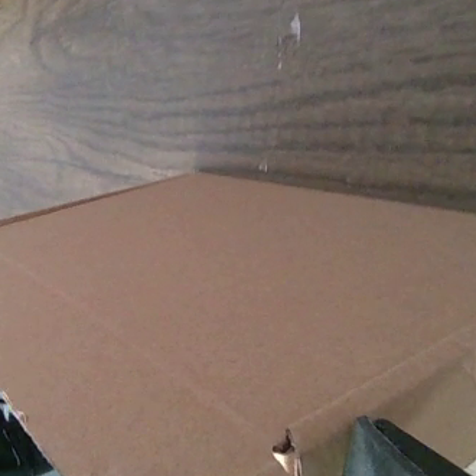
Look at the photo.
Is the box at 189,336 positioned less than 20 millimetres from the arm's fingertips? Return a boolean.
False
